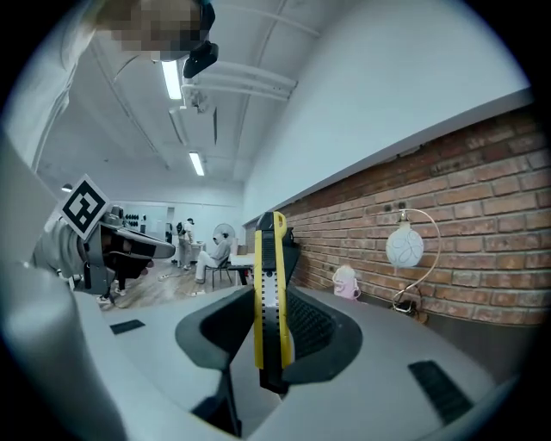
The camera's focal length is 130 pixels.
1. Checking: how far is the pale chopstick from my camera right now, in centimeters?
pale chopstick not found
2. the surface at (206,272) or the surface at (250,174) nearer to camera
the surface at (206,272)
